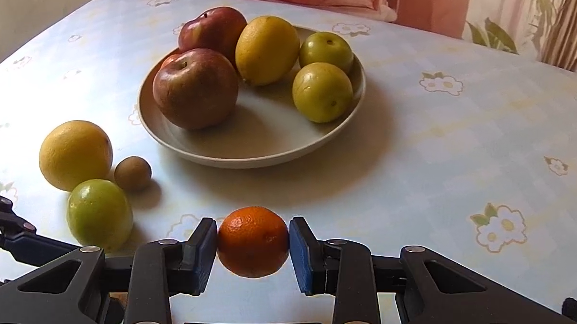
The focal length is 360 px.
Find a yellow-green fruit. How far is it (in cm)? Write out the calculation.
Pixel: (268, 44)
Endpoints: (250, 84), (282, 19)
Apparent size = sqrt((282 - 250)^2 + (84 - 19)^2) = 72 px
True size ≈ 6.4 cm
Depth = focal length * true size / apparent size = 360 * 6.4 / 72 = 32.0 cm
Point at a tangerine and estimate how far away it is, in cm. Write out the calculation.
Pixel: (251, 245)
Endpoints: (252, 206), (252, 277)
Apparent size = 277 - 206 = 71 px
True size ≈ 2.9 cm
Depth = focal length * true size / apparent size = 360 * 2.9 / 71 = 14.7 cm
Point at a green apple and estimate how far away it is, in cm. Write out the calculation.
Pixel: (321, 85)
Endpoints: (293, 100), (351, 83)
Apparent size = sqrt((351 - 293)^2 + (100 - 83)^2) = 60 px
True size ≈ 4.6 cm
Depth = focal length * true size / apparent size = 360 * 4.6 / 60 = 27.6 cm
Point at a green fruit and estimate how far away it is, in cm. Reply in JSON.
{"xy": [100, 219], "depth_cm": 20.6}
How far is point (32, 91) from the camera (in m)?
0.393
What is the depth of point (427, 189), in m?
0.234
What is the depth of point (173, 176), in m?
0.272
